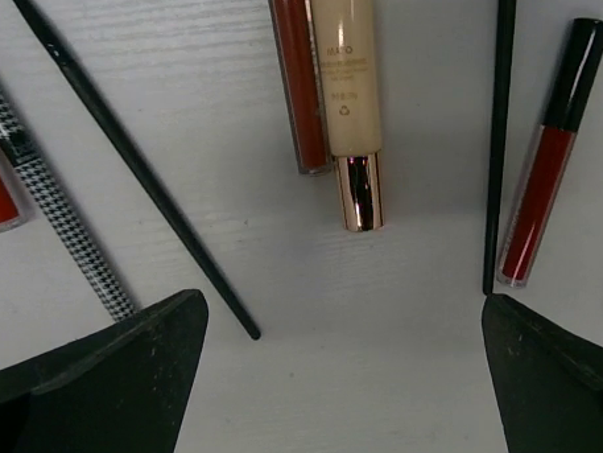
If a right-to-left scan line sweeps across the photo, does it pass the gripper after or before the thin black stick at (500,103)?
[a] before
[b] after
b

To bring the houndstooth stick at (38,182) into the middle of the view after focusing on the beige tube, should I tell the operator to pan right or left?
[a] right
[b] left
b

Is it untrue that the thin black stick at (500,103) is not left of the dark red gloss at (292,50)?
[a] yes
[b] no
b

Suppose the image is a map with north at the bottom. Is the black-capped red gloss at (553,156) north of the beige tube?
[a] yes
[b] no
a

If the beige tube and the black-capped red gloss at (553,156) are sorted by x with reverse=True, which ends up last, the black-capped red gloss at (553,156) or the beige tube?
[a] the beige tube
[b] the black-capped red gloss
a

